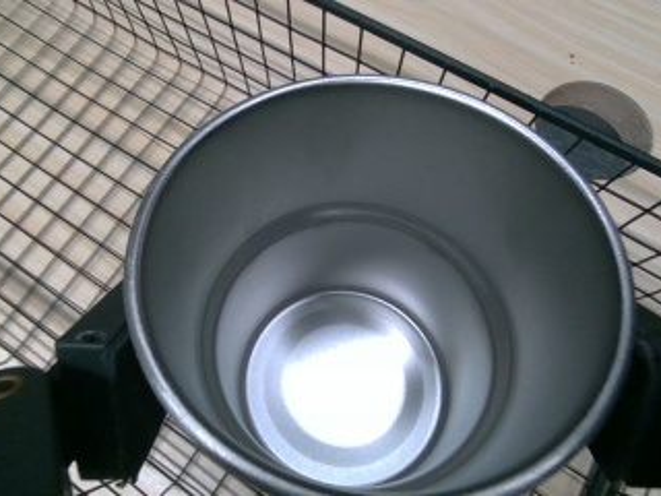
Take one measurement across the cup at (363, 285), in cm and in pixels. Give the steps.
Real size ≈ 7.6 cm
Edge pixels: (127, 285), (631, 285)
Apparent size = 631 - 127 = 504 px
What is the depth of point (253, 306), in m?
0.113
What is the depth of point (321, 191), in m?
0.098
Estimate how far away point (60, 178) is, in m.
0.193
